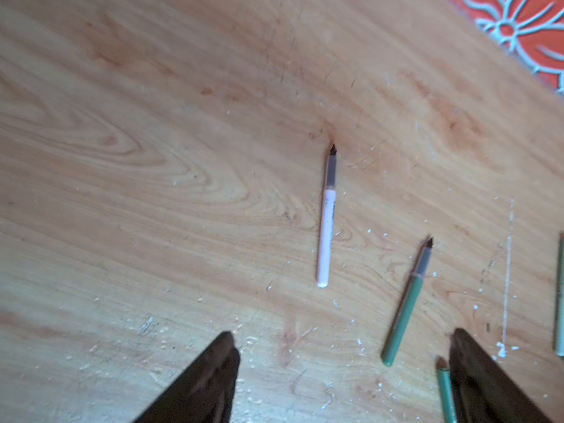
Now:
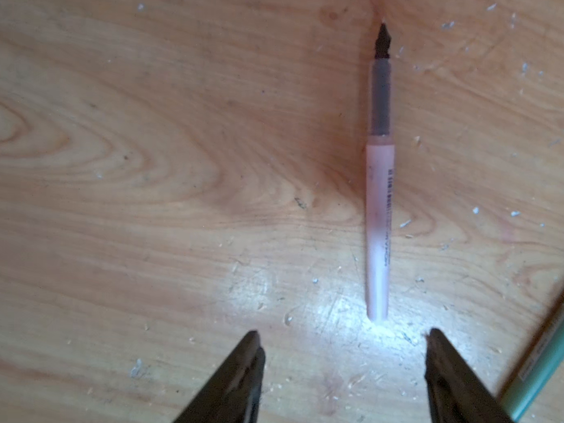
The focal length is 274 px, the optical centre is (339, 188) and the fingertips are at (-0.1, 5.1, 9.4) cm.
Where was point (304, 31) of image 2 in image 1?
[300, 139]
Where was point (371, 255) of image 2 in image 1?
[322, 246]
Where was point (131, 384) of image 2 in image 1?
[135, 342]
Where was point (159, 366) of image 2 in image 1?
[165, 324]
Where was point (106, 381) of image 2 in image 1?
[113, 338]
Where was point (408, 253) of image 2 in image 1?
[338, 250]
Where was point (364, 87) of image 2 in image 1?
[324, 166]
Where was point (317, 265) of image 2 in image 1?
[291, 252]
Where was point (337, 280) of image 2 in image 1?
[301, 263]
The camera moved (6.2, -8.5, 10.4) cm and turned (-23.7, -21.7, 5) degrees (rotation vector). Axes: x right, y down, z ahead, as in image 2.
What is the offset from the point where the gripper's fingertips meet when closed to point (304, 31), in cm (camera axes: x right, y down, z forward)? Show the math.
In image 1: (300, 139)
Lens distortion: small
Without the rotation = (300, 139) rotated by (23.7, 21.7, -5) degrees = (398, 0)
Disparity in x = 398 − 304 = 94 px
Pixels from centre = 398 − 339 = 59 px
Depth = (focal length × move right − pixels from centre × move ahead) ÷ disparity = (274 × 6.2 − 59 × 10.4) ÷ 94 = (1698.8 − 613.6) ÷ 94 = 1085.2 ÷ 94 = 11.5 cm
Right of the camera ≈ -1.5 cm
Down from the camera ≈ -6.1 cm
Offset = (right, down, depth) − fingertips = (-1.5, -6.1, 11.5) − (-0.1, 5.1, 9.4) = (-1.4, -11.2, 2.1) cm
Between the fingers? no
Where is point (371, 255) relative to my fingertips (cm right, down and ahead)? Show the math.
In image 1: (322, 246)
Lens distortion: small
Without the rotation = (322, 246) rotated by (23.7, 21.7, -5) degrees = (431, 126)
Disparity in y = 126 − 255 = -129 px
Pixels from centre = 126 − 188 = -62 px
Depth = (focal length × move down − pixels from centre × move ahead) ÷ disparity = (274 × (-8.5) − (-62) × 10.4) ÷ (-129) = (-2329 − (-644.8)) ÷ (-129) = -1684.2 ÷ (-129) = 13.1 cm
Right of the camera ≈ 1.5 cm
Down from the camera ≈ 3.0 cm
Offset = (right, down, depth) − fingertips = (1.5, 3.0, 13.1) − (-0.1, 5.1, 9.4) = (1.6, -2.1, 3.7) cm
Between the fingers? no
